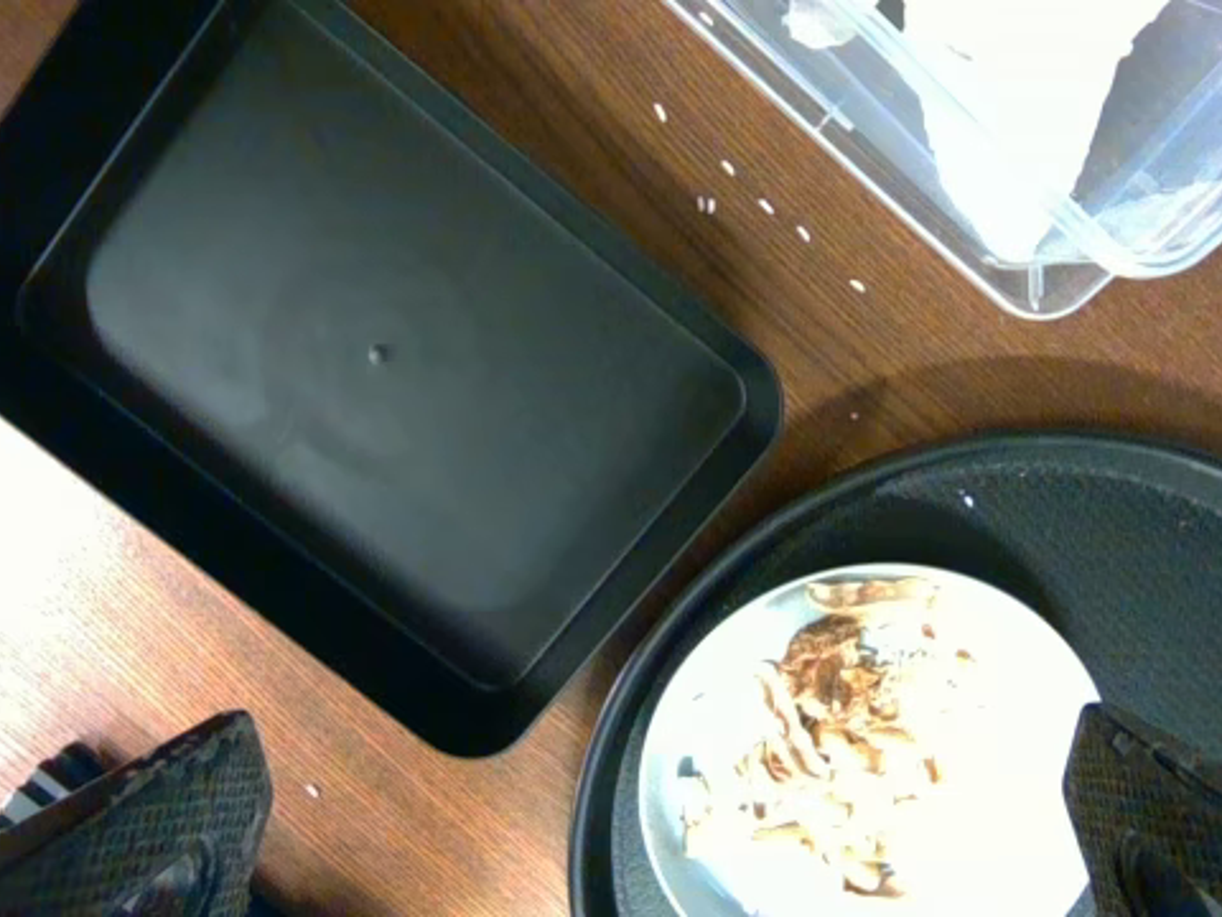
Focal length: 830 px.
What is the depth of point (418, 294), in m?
0.32
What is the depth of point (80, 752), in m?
0.35
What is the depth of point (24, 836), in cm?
6.6
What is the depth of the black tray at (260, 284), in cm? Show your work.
Actual size ≈ 28.0 cm
Opposite edges: (21, 95), (653, 580)
Size in pixels = √((653 - 21)² + (580 - 95)²) = 797 px
Distance from the camera = focal length · actual size / size in pixels = 830 · 28.0 / 797 = 29.2 cm
